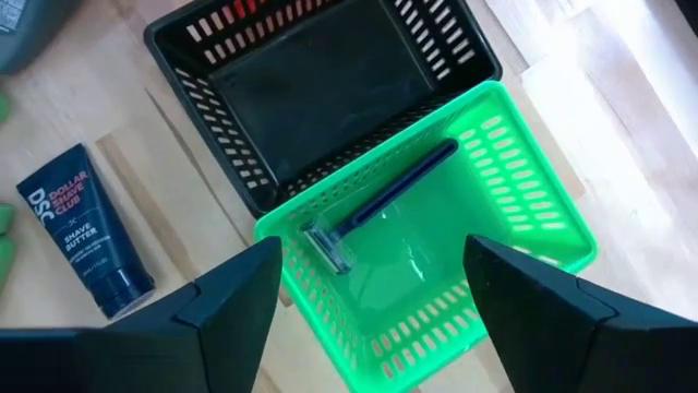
- Hooking the black basket at pixel column 187, row 66 and towing it leftward across the picture would take it which way, toward the centre or away from the centre?
- away from the centre
- Scanning the gripper left-to-right across the camera view, does it line up with the dark blue tube before or after crossing where it is now?
- before
